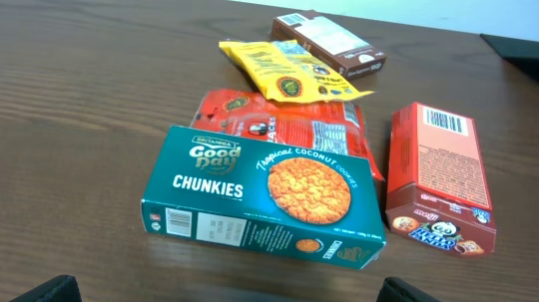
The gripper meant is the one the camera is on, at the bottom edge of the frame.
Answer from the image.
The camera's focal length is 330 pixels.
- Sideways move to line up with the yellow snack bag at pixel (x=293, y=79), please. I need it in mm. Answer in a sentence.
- The left/right gap between the gripper fingers and the yellow snack bag at pixel (x=293, y=79) measures 70 millimetres right.
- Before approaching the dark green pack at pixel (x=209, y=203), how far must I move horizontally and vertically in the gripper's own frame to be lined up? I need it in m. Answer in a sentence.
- The in-plane displacement from the gripper axis to the dark green pack at pixel (x=209, y=203) amounts to 0.011 metres left and 0.036 metres down.
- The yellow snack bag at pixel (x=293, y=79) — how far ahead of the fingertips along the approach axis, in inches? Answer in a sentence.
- The forward distance from the fingertips along the approach axis to the yellow snack bag at pixel (x=293, y=79) is 10.9 inches.
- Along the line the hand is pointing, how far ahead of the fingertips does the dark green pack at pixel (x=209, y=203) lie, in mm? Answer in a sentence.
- The forward distance from the fingertips along the approach axis to the dark green pack at pixel (x=209, y=203) is 115 millimetres.
